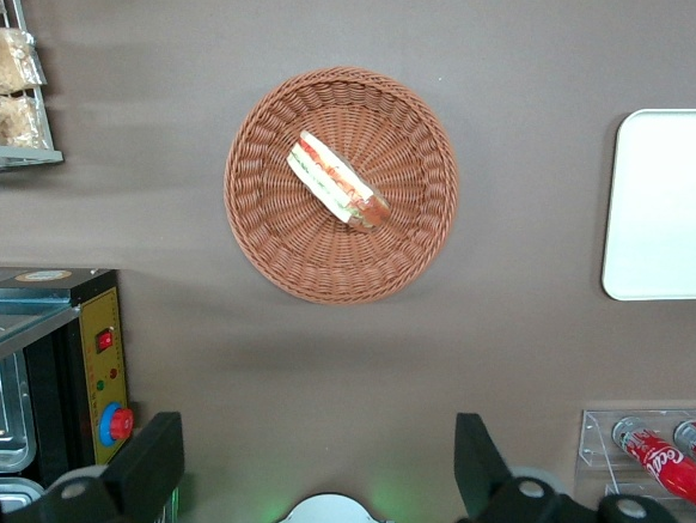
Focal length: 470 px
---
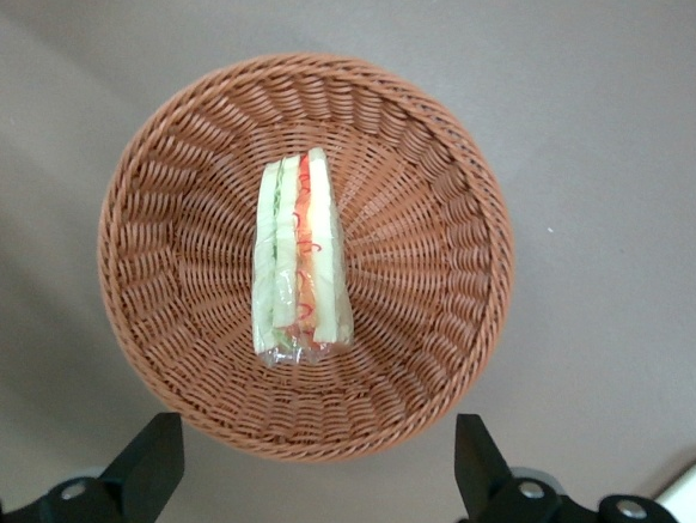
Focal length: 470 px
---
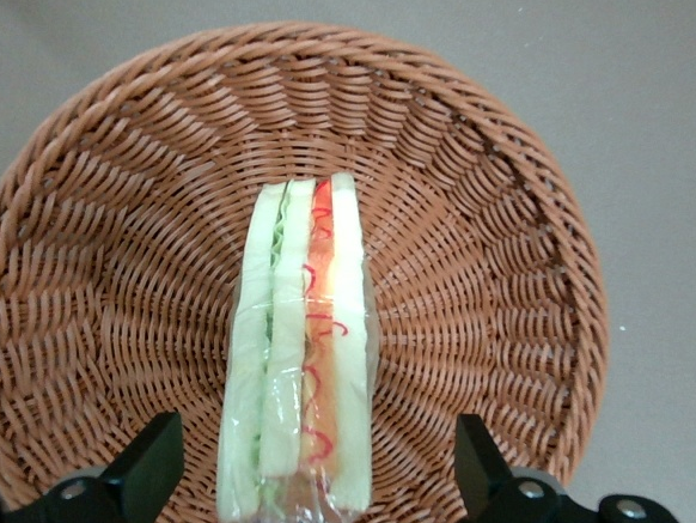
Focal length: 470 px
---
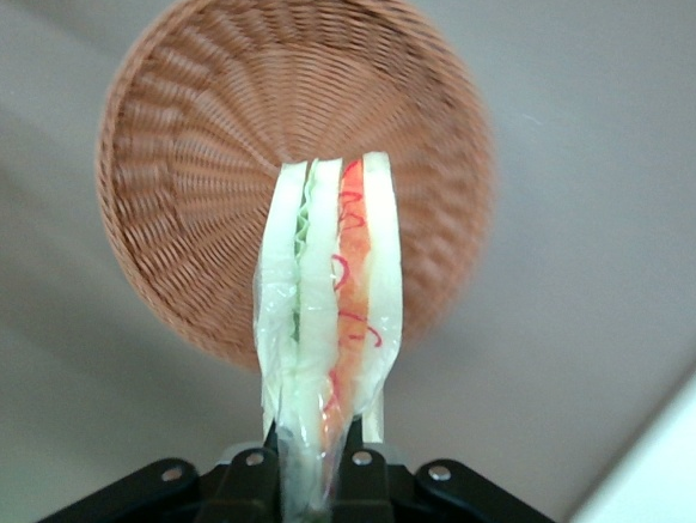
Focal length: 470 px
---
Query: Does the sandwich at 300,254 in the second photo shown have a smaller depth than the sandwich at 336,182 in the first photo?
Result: yes
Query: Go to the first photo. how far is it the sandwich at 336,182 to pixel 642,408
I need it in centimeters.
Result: 59.3
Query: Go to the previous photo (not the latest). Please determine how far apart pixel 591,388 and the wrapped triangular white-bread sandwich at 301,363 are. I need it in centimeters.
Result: 14.4
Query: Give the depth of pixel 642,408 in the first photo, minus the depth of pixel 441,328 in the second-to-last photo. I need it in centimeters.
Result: 45.3
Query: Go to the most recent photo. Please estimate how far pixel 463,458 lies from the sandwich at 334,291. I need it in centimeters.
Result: 33.5
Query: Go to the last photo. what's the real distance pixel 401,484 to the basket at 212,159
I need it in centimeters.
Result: 32.8
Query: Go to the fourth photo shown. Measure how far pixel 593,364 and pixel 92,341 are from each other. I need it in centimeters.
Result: 45.1
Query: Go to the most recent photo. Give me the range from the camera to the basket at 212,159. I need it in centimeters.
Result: 38.2
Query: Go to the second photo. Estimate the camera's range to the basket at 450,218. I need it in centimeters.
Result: 34.7
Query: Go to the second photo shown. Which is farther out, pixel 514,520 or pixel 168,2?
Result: pixel 168,2
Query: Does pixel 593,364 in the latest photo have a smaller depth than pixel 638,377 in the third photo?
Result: no
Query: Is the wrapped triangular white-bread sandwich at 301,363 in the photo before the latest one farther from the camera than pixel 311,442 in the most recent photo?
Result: yes
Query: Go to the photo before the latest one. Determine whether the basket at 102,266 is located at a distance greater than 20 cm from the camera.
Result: yes
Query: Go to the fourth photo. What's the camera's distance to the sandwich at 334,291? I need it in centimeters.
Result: 15.2
